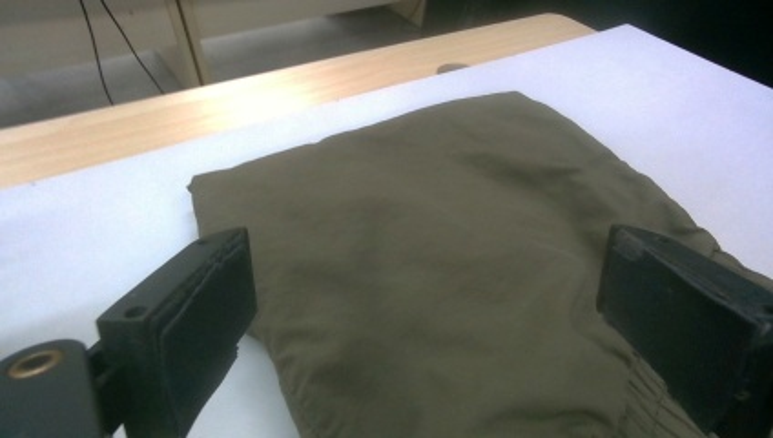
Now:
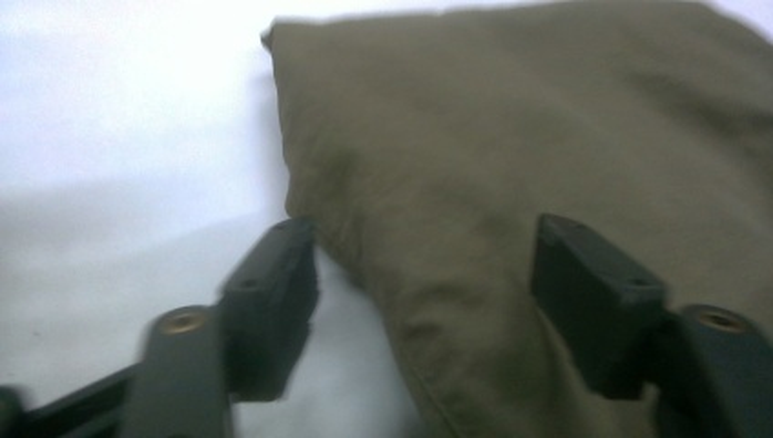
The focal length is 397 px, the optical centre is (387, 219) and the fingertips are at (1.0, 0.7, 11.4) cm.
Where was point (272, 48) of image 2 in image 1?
[193, 194]
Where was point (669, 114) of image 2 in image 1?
[495, 178]
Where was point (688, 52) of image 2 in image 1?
[502, 134]
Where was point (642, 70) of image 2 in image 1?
[470, 151]
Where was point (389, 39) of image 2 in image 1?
[273, 172]
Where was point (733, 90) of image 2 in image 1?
[535, 155]
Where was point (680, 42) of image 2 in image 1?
[497, 128]
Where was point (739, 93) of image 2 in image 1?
[539, 157]
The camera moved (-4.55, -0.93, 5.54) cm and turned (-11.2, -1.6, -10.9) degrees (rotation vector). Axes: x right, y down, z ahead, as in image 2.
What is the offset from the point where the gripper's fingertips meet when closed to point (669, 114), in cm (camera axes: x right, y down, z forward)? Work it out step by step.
In image 1: (495, 178)
Lens distortion: small
With the camera's turn undone = (495, 178) rotated by (11.2, 1.6, 10.9) degrees = (525, 120)
Shift in x = 525 - 669 = -144 px
Pixels from centre = 525 - 387 = 138 px
Depth = (focal length * move right - pixels from centre * move ahead) / shift = (397 * (-4.55) - 138 * 5.54) / (-144) = (-1806.35 - 764.52) / (-144) = -2570.87 / (-144) = 17.9 cm
Right of the camera: about 12.9 cm
Down from the camera: about -4.8 cm
Offset = (right, down, depth) - fingertips = (12.9, -4.8, 17.9) - (1.0, 0.7, 11.4) = (11.9, -5.5, 6.5) cm
Between the fingers? no
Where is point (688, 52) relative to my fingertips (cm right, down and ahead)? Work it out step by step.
In image 1: (502, 134)
Lens distortion: small
With the camera's turn undone = (502, 134) rotated by (11.2, 1.6, 10.9) degrees = (544, 74)
Shift in x = 544 - 688 = -144 px
Pixels from centre = 544 - 387 = 157 px
Depth = (focal length * move right - pixels from centre * move ahead) / shift = (397 * (-4.55) - 157 * 5.54) / (-144) = (-1806.35 - 869.78) / (-144) = -2676.13 / (-144) = 18.6 cm
Right of the camera: about 14.3 cm
Down from the camera: about -7.9 cm
Offset = (right, down, depth) - fingertips = (14.3, -7.9, 18.6) - (1.0, 0.7, 11.4) = (13.3, -8.6, 7.2) cm
Between the fingers? no
